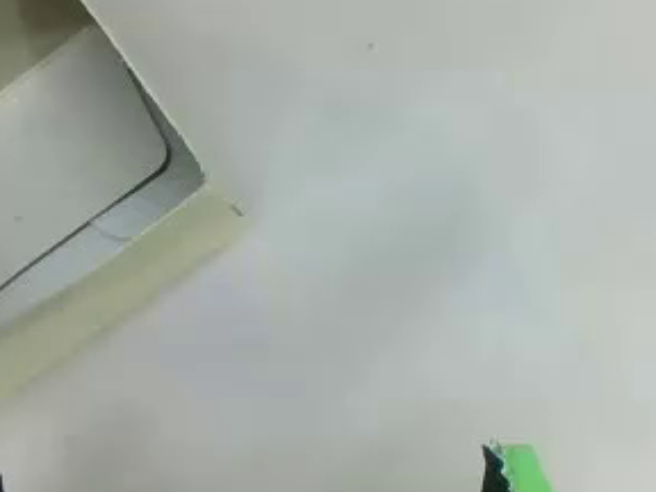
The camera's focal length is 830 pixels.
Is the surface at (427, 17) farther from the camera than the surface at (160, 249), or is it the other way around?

The surface at (427, 17).

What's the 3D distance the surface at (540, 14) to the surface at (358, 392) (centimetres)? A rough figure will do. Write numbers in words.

Thirteen centimetres.

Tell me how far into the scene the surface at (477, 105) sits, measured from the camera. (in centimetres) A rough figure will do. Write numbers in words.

Twenty-four centimetres.

